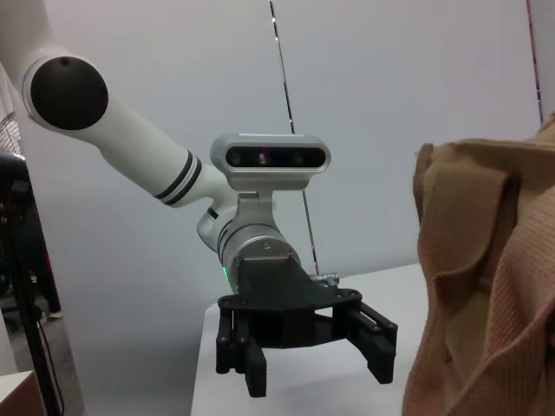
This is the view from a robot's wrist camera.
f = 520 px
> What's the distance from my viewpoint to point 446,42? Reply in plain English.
Its depth is about 83.8 cm.
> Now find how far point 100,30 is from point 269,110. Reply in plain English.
Roughly 26.8 cm in a straight line.
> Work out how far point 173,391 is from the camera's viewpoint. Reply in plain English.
The camera is 83.4 cm from point 173,391.
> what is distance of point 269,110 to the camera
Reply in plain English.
Maybe 81.2 cm.
